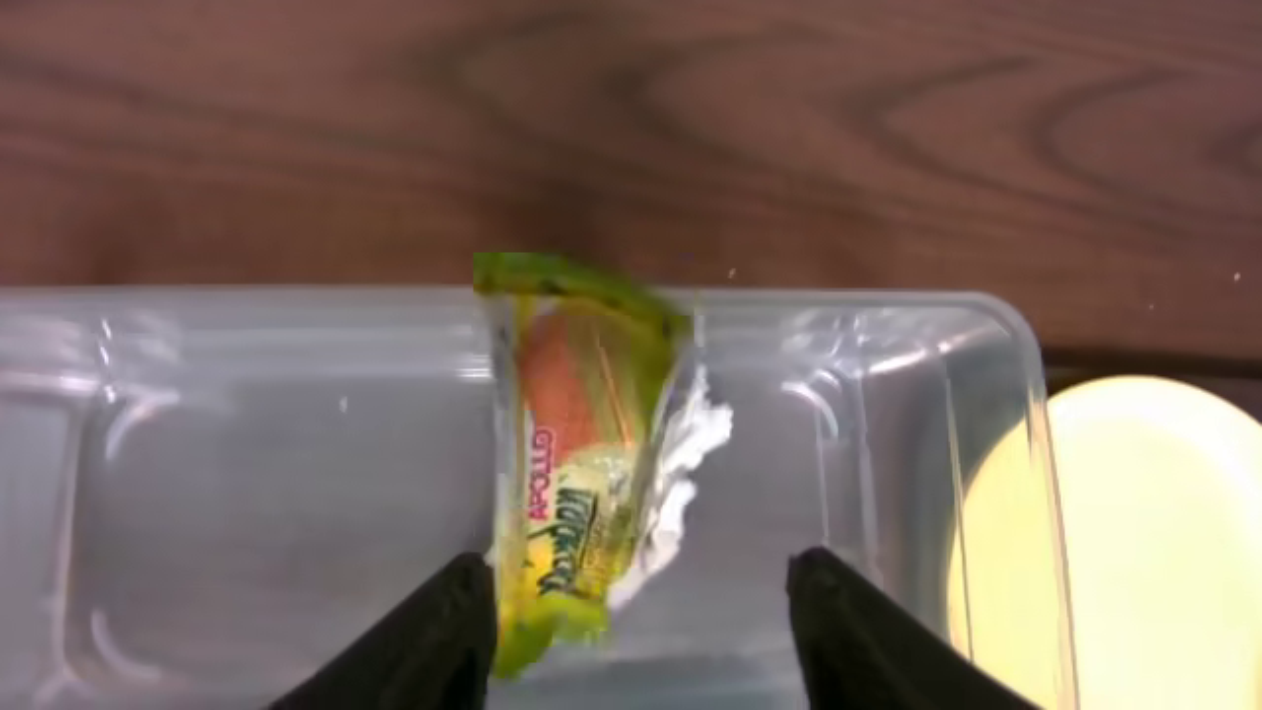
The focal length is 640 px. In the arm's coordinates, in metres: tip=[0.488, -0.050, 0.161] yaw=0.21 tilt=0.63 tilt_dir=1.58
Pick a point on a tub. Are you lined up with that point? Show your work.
Tub: at (200, 496)
Where the gripper would land, going straight down: (571, 506)
Gap right in the picture ≈ -0.140 m
Gap up in the picture ≈ 0.002 m
Picture right, in the arm's axes = (cos(yaw), sin(yaw)) = (cos(0.21), sin(0.21)) = (0.978, 0.208)
Picture up, in the arm's axes = (-sin(yaw), cos(yaw)) = (-0.208, 0.978)
Move = gap right × picture right + gap up × picture up = -0.140 × (0.978, 0.208) + 0.002 × (-0.208, 0.978) = (-0.137, -0.027) m
Target = tip + move = (0.488, -0.050) + (-0.137, -0.027) = (0.351, -0.077) m
Length of the move = √((-0.137)² + (-0.027)²) = 0.140 m
Lined up (within 0.02 m)? 0.140 ≥ 0.02, so no
